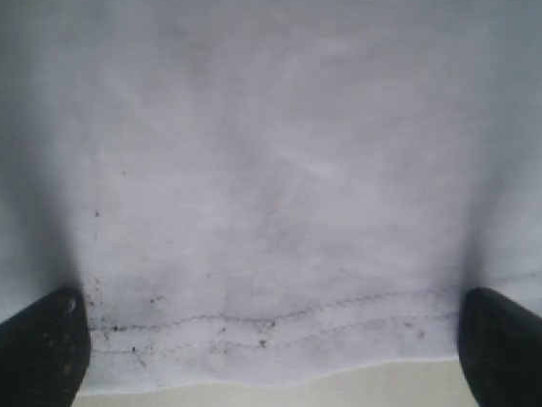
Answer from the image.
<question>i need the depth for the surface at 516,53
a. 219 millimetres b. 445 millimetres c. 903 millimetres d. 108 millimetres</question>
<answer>d. 108 millimetres</answer>
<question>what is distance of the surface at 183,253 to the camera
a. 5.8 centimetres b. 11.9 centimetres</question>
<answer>b. 11.9 centimetres</answer>
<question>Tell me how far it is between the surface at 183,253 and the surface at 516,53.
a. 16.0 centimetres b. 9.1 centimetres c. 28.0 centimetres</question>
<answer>b. 9.1 centimetres</answer>
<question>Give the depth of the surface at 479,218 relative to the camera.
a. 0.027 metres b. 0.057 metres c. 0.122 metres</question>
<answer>c. 0.122 metres</answer>
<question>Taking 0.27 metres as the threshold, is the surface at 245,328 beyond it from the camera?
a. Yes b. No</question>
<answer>b. No</answer>
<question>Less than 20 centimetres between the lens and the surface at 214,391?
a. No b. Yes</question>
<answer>b. Yes</answer>
